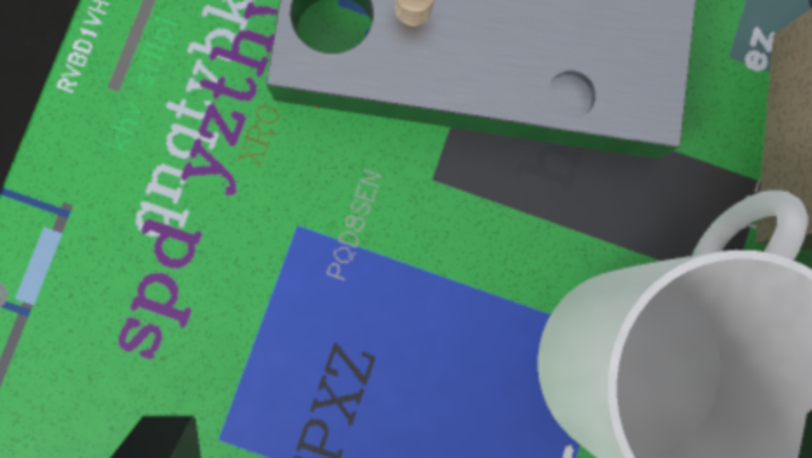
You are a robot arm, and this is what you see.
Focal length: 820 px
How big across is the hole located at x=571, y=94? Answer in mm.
22 mm
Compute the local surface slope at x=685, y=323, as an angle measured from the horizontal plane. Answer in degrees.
0 deg
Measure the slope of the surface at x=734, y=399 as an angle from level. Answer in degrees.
89 deg
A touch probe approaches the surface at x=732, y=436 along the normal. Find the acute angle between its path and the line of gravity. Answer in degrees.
89 deg
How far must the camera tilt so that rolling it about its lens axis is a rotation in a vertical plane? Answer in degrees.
84 deg
